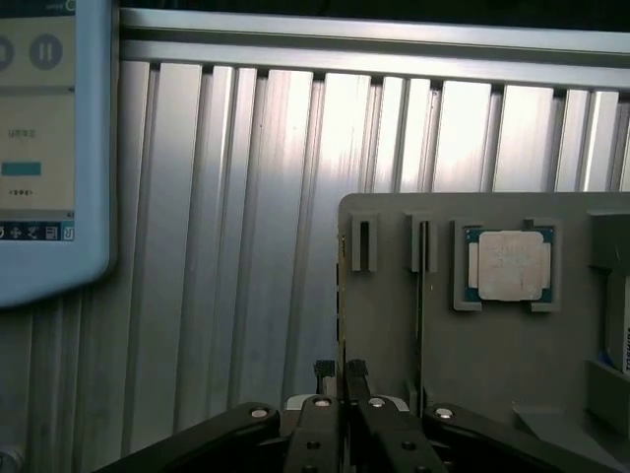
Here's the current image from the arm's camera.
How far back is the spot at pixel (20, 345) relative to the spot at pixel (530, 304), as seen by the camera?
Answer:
5 centimetres
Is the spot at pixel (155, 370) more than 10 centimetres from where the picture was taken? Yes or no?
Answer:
yes
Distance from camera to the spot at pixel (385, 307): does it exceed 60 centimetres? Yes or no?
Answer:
no
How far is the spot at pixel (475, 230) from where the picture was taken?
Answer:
24 centimetres
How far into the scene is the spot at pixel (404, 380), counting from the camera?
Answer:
26 centimetres
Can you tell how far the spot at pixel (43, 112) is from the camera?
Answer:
25 centimetres
